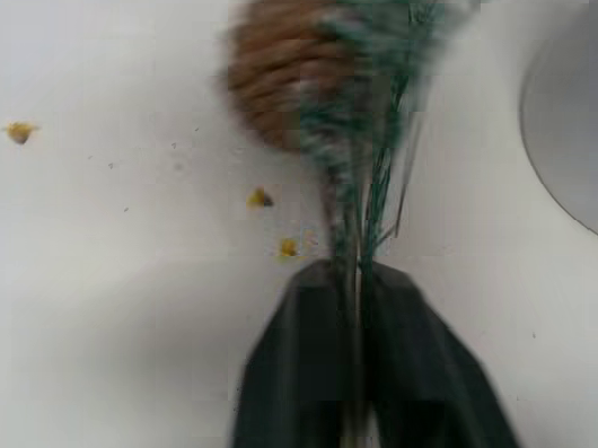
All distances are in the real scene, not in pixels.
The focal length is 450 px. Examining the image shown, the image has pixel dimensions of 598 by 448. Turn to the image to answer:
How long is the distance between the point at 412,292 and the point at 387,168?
3.3 cm

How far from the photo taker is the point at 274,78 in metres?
0.099

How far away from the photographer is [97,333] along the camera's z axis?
108 millimetres

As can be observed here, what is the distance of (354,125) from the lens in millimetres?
96

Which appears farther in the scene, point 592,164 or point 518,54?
point 518,54

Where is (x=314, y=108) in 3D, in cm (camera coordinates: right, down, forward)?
(0.3, -2.5, 9.7)

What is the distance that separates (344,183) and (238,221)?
1.43 inches

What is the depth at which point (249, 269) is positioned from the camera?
0.116 metres

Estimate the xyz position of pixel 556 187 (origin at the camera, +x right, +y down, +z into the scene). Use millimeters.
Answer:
(72, -10, 124)

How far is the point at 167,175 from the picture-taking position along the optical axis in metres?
0.124

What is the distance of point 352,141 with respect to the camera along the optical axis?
9.6cm

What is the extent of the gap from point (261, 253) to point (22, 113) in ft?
0.267

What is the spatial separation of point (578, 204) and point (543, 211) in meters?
0.012

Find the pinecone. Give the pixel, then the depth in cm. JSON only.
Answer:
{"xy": [284, 73], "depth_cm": 9.8}

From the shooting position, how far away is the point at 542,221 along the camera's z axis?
131 mm

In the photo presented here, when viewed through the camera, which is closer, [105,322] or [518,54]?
[105,322]

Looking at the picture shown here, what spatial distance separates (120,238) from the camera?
11.8 centimetres
